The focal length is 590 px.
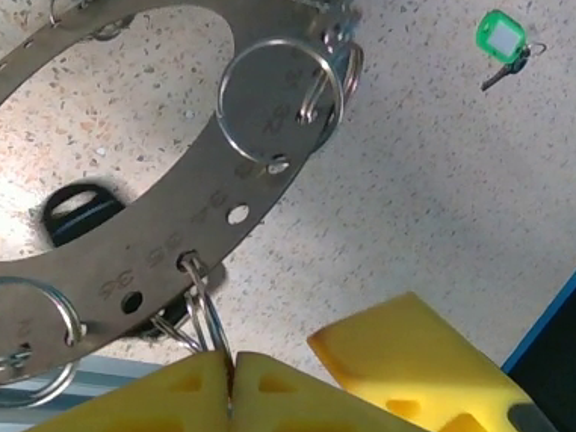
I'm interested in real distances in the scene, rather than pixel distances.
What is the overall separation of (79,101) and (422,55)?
193 millimetres

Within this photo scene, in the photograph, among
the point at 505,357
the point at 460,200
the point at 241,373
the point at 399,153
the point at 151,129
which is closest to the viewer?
the point at 241,373

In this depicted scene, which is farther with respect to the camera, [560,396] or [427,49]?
[560,396]

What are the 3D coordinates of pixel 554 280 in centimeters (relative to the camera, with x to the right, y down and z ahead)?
(27.2, 6.5, 64.5)

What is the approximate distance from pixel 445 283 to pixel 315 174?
0.712ft

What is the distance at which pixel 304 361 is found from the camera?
0.420 meters

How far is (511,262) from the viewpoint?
0.552 meters

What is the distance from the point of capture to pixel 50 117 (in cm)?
20.9

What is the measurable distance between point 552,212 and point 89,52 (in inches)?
18.21

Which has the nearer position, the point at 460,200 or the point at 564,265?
the point at 460,200

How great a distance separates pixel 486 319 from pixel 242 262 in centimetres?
35.0

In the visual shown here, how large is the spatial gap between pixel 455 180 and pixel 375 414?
36.1 centimetres

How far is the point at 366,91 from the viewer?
0.310 meters

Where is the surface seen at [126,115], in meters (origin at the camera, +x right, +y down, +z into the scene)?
(-0.065, -0.040, 0.229)

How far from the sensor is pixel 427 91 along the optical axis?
0.342 m

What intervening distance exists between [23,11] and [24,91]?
29 millimetres

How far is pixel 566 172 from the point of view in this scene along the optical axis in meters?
0.521

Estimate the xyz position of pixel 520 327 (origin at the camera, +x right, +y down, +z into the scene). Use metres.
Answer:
(0.243, 0.116, 0.660)

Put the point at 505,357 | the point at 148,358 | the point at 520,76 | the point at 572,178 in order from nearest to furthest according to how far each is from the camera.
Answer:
the point at 148,358
the point at 520,76
the point at 572,178
the point at 505,357

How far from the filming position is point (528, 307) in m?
0.642

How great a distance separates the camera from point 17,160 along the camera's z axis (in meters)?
0.210

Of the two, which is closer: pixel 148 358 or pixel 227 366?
pixel 227 366

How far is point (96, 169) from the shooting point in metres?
0.233
